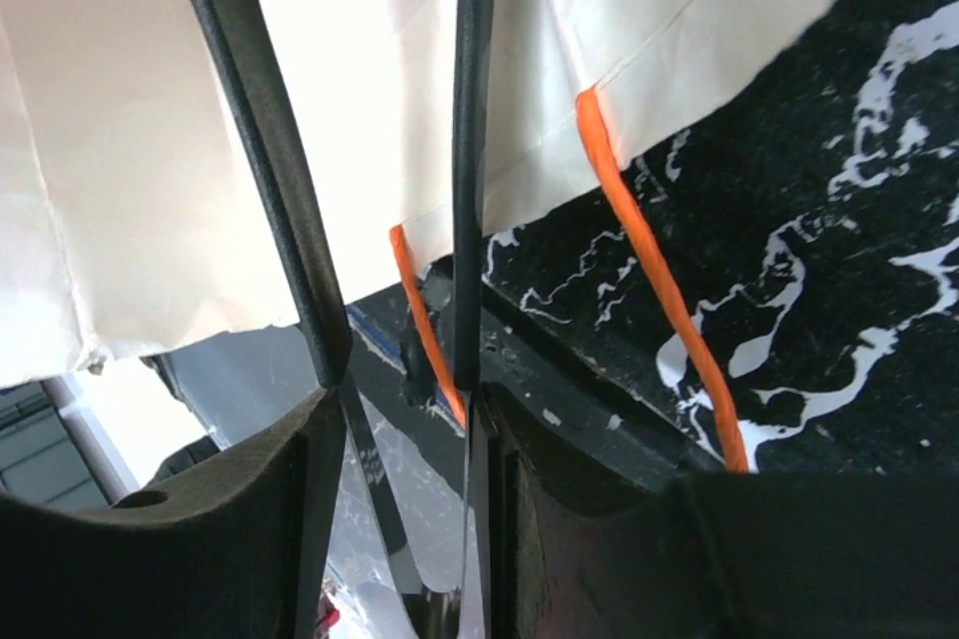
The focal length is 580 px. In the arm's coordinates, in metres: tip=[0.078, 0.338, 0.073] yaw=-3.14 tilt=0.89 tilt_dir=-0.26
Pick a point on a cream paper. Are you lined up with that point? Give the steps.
Cream paper: at (73, 173)
Spot straight below the gripper: (553, 304)
Offset right in the picture ≈ -0.082 m
Offset up in the picture ≈ 0.044 m
Picture right, in the arm's axes = (cos(yaw), sin(yaw)) = (cos(-3.14), sin(-3.14)) = (-1.000, -0.002)
Picture up, in the arm's axes = (-sin(yaw), cos(yaw)) = (0.002, -1.000)
Move = offset right × picture right + offset up × picture up = -0.082 × (-1.000, -0.002) + 0.044 × (0.002, -1.000) = (0.082, -0.044) m
Target = tip + move = (0.078, 0.338) + (0.082, -0.044) = (0.160, 0.294) m
Distance to move = √(0.082² + (-0.044)²) = 0.093 m
Lined up (within 0.02 m)? 0.093 ≥ 0.02, so no
